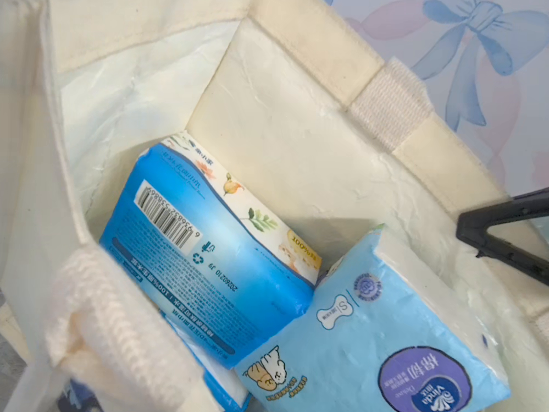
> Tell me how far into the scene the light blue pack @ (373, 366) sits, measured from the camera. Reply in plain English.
The camera is separated from the light blue pack @ (373, 366) by 21.3 centimetres.
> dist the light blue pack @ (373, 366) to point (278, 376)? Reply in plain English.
The vector from the light blue pack @ (373, 366) to point (278, 376) has a length of 5.9 centimetres.
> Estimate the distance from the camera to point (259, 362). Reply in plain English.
In camera coordinates, point (259, 362) has a depth of 23.1 centimetres.
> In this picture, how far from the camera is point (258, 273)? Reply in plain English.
Looking through the camera, point (258, 273) is about 21.1 centimetres away.
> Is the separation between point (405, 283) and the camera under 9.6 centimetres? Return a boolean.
False
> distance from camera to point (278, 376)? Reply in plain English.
Point (278, 376) lies at roughly 23.1 centimetres from the camera.
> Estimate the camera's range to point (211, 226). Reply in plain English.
Looking through the camera, point (211, 226) is about 20.6 centimetres away.
